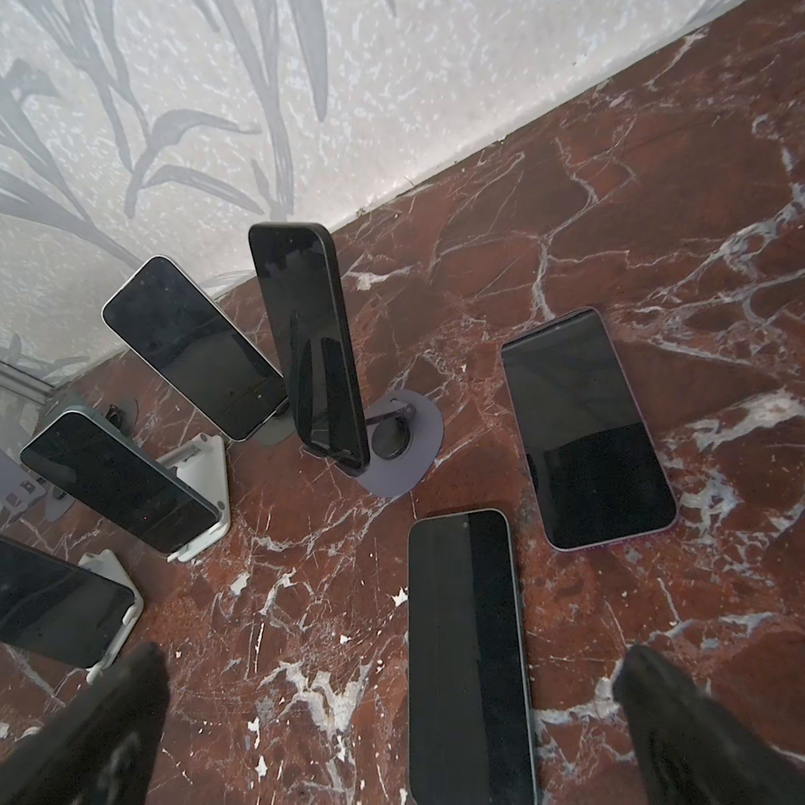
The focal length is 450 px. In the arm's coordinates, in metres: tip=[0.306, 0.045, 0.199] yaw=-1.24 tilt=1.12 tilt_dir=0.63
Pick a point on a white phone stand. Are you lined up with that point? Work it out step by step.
White phone stand: pixel (196, 459)
Going straight down, the gripper lands at: (586, 697)
Error right in the picture ≈ -0.341 m
Error up in the picture ≈ 0.202 m
Picture right, in the arm's axes = (cos(yaw), sin(yaw)) = (cos(-1.24), sin(-1.24)) = (0.325, -0.946)
Picture up, in the arm's axes = (-sin(yaw), cos(yaw)) = (0.946, 0.325)
Move = error right × picture right + error up × picture up = -0.341 × (0.325, -0.946) + 0.202 × (0.946, 0.325) = (0.080, 0.388) m
Goal = tip + move = (0.306, 0.045) + (0.080, 0.388) = (0.386, 0.433) m
Length of the move = √(0.080² + 0.388²) = 0.396 m
Lined up (within 0.02 m)? 0.396 ≥ 0.02, so no
